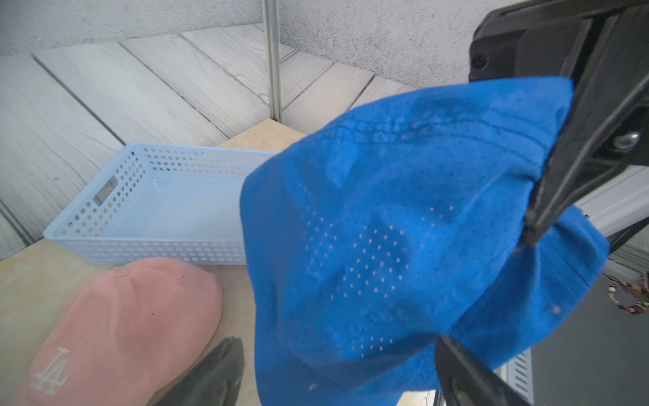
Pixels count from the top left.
In the photo, the blue cap at 384,212 is found to the right of the gripper.
To line up on the blue cap at 384,212, the camera view shows the gripper should go up.
Distance from the claw tips to the pink baseball cap at 134,330 is estimated at 29 centimetres.
